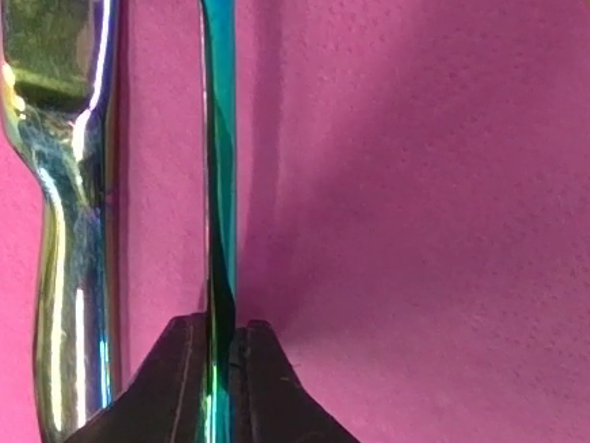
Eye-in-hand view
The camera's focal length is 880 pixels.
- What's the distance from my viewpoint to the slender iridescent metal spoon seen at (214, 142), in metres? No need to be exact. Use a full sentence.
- Looking through the camera, the slender iridescent metal spoon seen at (214, 142) is about 0.13 m away.
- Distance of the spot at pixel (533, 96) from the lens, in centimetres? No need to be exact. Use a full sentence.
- The spot at pixel (533, 96) is at a depth of 12 cm.
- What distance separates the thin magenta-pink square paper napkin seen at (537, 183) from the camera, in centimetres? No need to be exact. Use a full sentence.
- Measured from the camera, the thin magenta-pink square paper napkin seen at (537, 183) is 13 cm away.
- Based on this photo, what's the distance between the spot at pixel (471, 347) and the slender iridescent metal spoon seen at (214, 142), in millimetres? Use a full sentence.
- The segment joining the spot at pixel (471, 347) and the slender iridescent metal spoon seen at (214, 142) has a length of 54 mm.
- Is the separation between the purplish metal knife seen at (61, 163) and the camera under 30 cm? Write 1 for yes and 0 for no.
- 1
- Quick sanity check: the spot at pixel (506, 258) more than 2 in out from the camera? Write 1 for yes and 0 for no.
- 1
